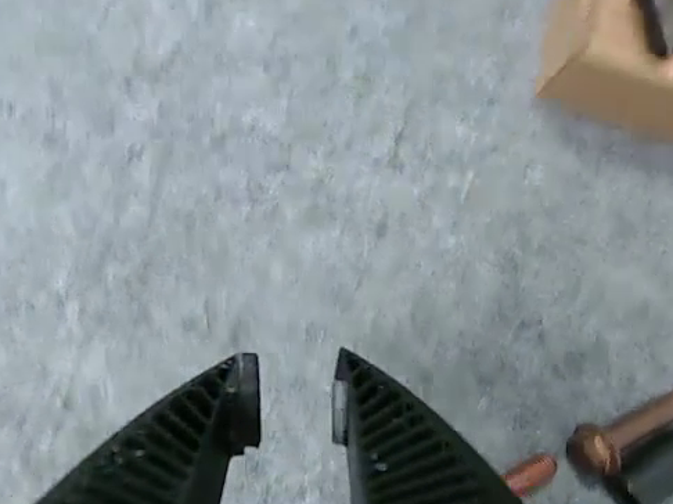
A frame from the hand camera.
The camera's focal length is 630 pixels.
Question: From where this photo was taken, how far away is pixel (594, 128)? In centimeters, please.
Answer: 27.0

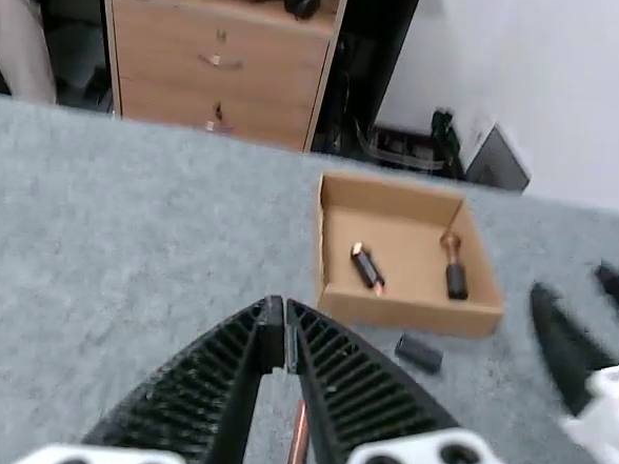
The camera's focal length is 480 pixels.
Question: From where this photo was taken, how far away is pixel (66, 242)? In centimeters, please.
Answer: 41.6

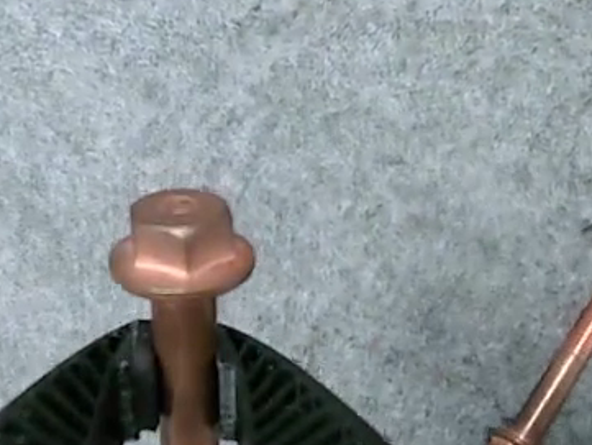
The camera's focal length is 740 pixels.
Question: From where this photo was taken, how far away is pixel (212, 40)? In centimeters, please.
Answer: 27.3

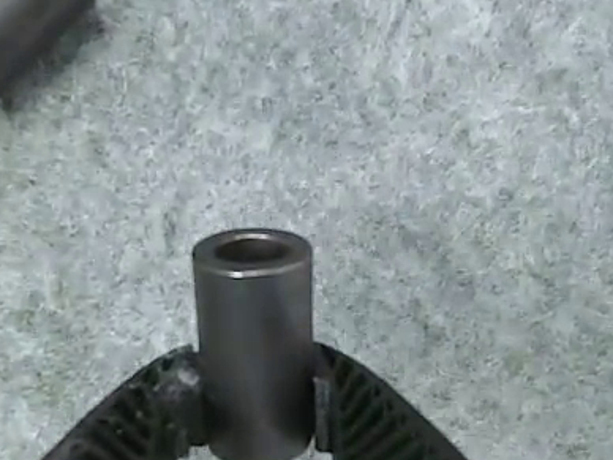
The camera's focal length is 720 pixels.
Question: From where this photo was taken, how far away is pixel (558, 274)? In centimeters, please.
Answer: 18.8

